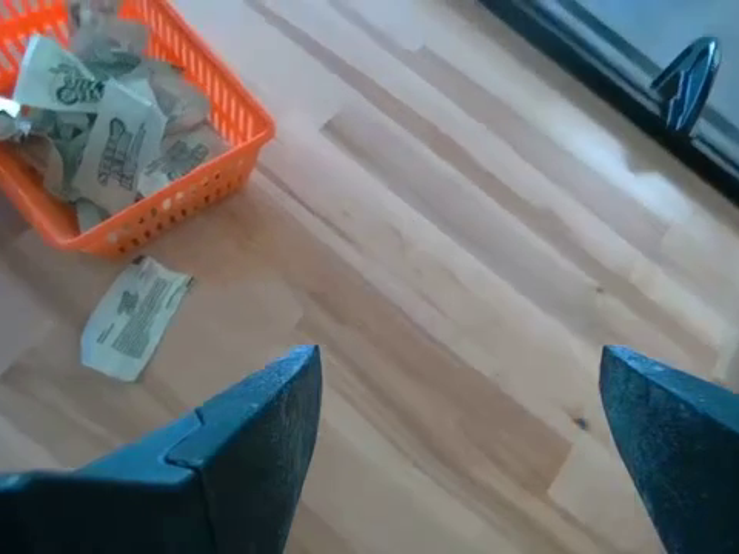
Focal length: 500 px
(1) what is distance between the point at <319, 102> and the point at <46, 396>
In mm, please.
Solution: 224
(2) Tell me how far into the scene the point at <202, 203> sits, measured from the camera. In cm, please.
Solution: 28.6
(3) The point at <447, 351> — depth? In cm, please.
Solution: 28.8
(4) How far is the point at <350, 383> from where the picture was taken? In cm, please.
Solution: 27.4
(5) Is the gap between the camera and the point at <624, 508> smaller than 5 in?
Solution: nope
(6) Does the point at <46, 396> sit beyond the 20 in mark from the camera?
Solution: nope
